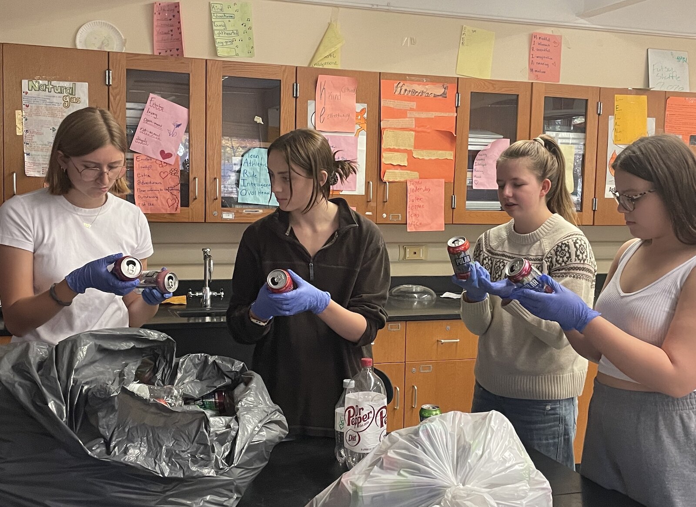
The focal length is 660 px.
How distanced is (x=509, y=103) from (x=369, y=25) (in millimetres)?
838

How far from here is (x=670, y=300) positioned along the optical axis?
1382mm

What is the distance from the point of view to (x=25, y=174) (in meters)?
2.81

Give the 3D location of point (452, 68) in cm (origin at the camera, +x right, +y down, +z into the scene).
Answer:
(57, -101, 362)

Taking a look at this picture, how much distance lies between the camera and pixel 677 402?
136 centimetres

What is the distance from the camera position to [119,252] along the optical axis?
5.92 ft

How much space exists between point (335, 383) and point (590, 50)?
9.73 ft

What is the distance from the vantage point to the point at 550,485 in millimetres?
1339

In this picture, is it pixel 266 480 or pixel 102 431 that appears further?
pixel 266 480

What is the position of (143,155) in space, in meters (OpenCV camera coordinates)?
(-0.91, -0.44, 2.95)

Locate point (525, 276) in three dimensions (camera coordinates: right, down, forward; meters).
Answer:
(0.39, 0.05, 1.44)

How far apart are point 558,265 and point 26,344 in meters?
1.33

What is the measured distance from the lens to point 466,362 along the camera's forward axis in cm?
318

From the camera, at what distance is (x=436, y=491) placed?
95cm

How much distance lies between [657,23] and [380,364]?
264 centimetres

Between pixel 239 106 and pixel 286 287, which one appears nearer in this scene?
pixel 286 287

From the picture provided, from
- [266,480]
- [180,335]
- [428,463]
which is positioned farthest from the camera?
[180,335]

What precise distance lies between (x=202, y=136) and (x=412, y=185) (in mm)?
1051

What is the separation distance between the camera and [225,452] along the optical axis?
112cm

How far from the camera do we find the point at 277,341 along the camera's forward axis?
175cm

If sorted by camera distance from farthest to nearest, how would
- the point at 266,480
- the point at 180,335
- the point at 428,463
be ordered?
1. the point at 180,335
2. the point at 266,480
3. the point at 428,463

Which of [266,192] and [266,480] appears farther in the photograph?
[266,192]

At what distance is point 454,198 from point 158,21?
169cm
